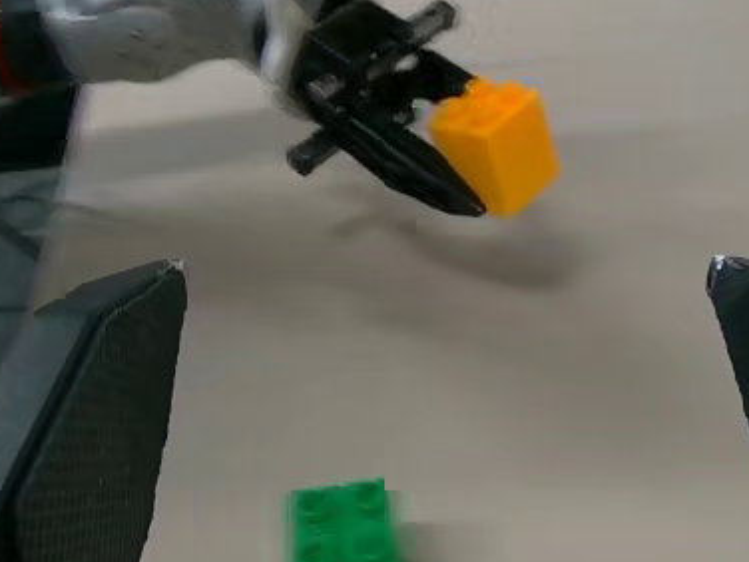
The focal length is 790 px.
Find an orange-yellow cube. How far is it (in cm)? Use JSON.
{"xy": [493, 134], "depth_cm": 29.8}
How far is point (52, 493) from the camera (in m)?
0.063
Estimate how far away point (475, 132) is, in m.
0.300
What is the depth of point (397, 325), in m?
0.328
